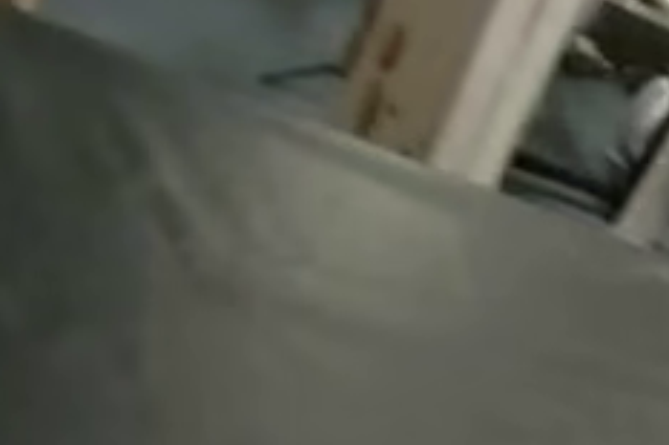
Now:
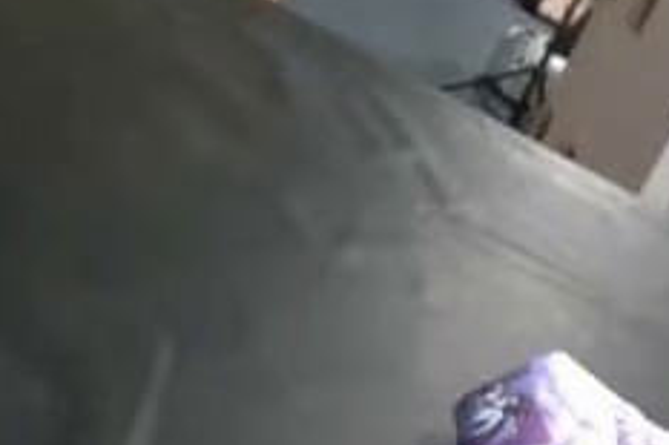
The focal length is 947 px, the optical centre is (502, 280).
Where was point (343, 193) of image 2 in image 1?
[61, 257]
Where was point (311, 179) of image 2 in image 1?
[24, 248]
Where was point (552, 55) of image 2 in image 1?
out of view
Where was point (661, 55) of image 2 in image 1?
out of view
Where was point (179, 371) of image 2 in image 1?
out of view
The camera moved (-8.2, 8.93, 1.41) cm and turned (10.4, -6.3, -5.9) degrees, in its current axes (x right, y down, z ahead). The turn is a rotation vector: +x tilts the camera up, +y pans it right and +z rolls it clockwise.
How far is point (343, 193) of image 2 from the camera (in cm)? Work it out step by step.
Same point in image 1: (61, 257)
Lens distortion: small
Without the rotation = (61, 257) rotated by (-10.4, 6.3, 5.9) degrees = (175, 389)
Parallax in y = 389 - 193 = 196 px
Pixels from centre = 389 - 280 = 109 px
Depth = (focal length * move down - pixels from centre * move ahead) / parallax = (947 * 8.93 - 109 * 1.41) / 196 = (8456.71 - 153.69) / 196 = 8303.02 / 196 = 42.4 cm
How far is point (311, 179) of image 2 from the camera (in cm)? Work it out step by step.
Same point in image 1: (24, 248)
Lens distortion: small
Without the rotation = (24, 248) rotated by (-10.4, 6.3, 5.9) degrees = (143, 376)
Parallax in y = 376 - 179 = 197 px
Pixels from centre = 376 - 280 = 96 px
Depth = (focal length * move down - pixels from centre * move ahead) / parallax = (947 * 8.93 - 96 * 1.41) / 197 = (8456.71 - 135.36) / 197 = 8321.35 / 197 = 42.2 cm
